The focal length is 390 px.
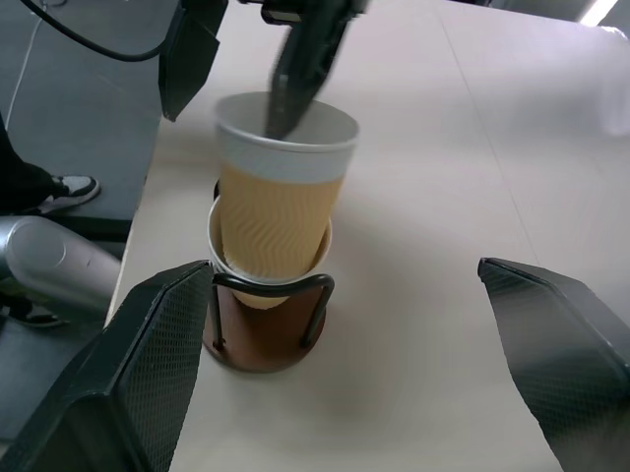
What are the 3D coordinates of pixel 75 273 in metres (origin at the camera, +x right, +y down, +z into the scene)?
(-0.263, 0.041, 0.432)

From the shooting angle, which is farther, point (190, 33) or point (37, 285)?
point (37, 285)

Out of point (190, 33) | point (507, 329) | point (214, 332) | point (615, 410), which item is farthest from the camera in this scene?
point (214, 332)

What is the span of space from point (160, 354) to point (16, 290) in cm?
41.7

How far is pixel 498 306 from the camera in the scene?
0.307ft

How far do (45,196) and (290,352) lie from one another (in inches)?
46.63

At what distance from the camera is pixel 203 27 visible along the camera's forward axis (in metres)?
0.193

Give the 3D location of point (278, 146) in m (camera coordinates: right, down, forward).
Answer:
(-0.013, -0.038, 0.161)

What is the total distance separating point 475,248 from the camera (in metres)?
0.380

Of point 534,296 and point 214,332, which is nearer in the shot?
point 534,296

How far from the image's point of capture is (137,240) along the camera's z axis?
0.328 m

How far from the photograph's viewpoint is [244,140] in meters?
0.163

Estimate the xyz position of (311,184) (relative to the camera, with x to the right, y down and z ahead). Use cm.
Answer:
(0.1, -2.4, 17.6)

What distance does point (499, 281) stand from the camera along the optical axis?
0.306ft

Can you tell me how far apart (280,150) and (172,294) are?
0.099 m

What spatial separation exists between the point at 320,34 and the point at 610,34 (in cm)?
87.0

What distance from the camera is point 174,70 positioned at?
18.7 cm

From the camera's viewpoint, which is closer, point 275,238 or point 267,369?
point 275,238

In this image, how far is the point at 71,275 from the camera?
0.428m

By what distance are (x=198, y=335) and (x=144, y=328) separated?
25 mm

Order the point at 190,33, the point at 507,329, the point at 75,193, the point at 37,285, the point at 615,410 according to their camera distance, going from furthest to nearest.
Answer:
1. the point at 75,193
2. the point at 37,285
3. the point at 190,33
4. the point at 507,329
5. the point at 615,410

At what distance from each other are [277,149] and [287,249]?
0.188ft

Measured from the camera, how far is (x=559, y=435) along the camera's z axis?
70 mm
